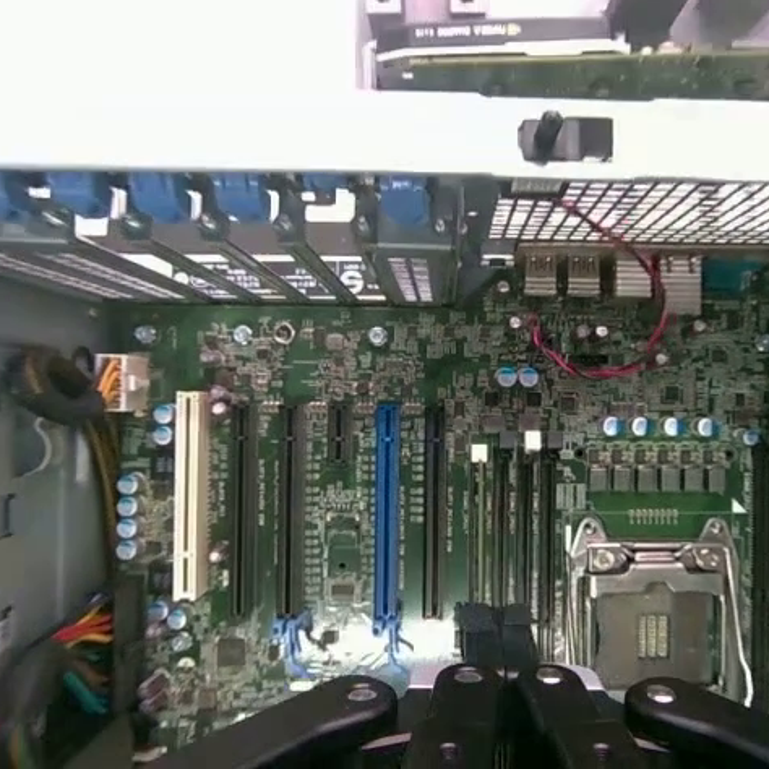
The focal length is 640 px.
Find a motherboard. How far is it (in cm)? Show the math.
Location: (347, 472)
Endpoints: (122, 528), (755, 485)
Size in the image = √((755 − 122)² + (528 − 485)²) = 634 px
Actual size ≈ 27.3 cm
Distance from the camera = focal length × actual size / size in the image = 640 × 27.3 / 634 = 27.6 cm
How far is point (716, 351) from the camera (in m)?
0.282
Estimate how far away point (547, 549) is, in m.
0.277
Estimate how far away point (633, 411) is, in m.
0.281
